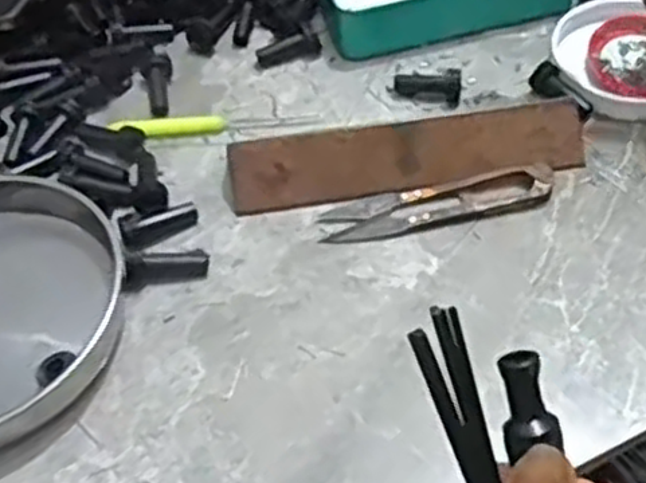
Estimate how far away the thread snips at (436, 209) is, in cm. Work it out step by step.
Opposite edges: (322, 224), (554, 174)
Real size ≈ 11.8 cm
Size in pixels = √((554 - 322)² + (224 - 174)²) = 237 px
Focal length ≈ 920 px
Distance = focal length · real size / size in pixels = 920 · 11.8 / 237 = 45.8 cm
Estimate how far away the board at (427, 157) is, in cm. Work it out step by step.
Opposite edges: (228, 179), (583, 130)
Real size ≈ 18.3 cm
Size in pixels = √((583 - 228)² + (179 - 130)²) = 358 px
Distance = focal length · real size / size in pixels = 920 · 18.3 / 358 = 47.0 cm
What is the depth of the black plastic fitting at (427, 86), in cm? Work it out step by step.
Opposite edges: (393, 77), (462, 90)
Real size ≈ 3.9 cm
Size in pixels = √((462 - 393)² + (90 - 77)²) = 70 px
Distance = focal length · real size / size in pixels = 920 · 3.9 / 70 = 51.3 cm
